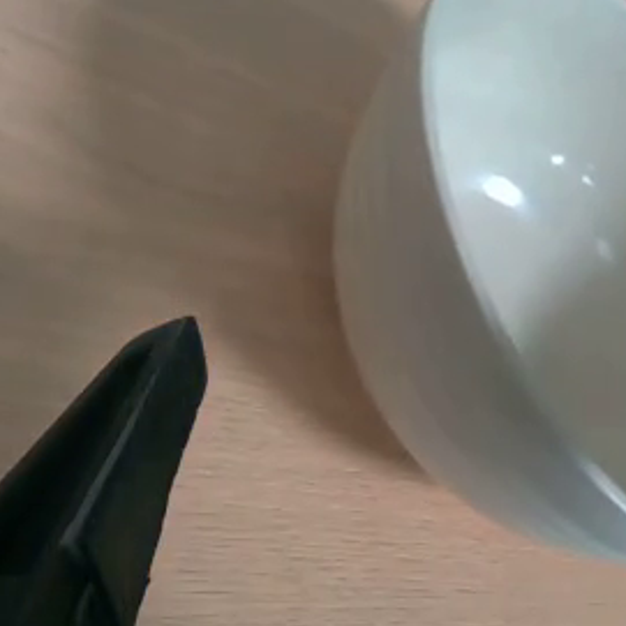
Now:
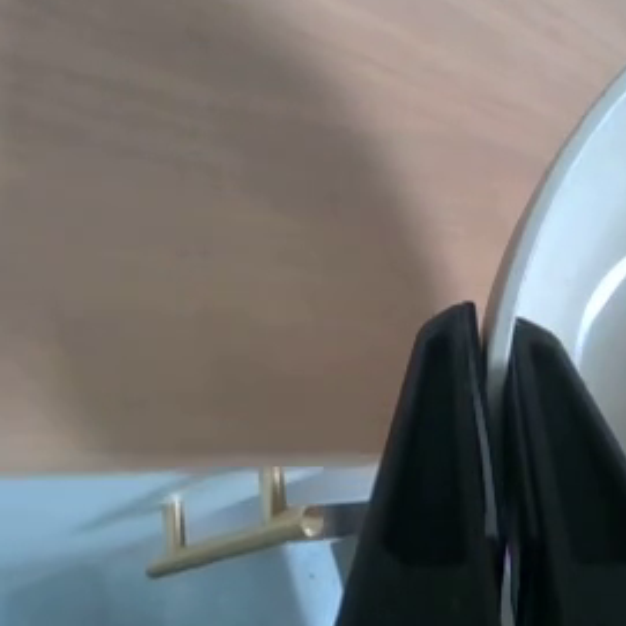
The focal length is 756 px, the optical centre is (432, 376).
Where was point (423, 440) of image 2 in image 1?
on the gripper
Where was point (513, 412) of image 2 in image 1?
on the gripper
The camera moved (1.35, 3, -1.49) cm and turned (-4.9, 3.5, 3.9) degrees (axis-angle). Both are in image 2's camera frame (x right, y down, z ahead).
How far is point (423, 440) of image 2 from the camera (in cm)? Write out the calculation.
Same point in image 1: it moves with the camera, so can't triangulate
Depth by eye: about 8.8 cm
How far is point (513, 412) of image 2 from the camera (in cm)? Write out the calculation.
Same point in image 1: it moves with the camera, so can't triangulate
Depth by eye: about 9.6 cm
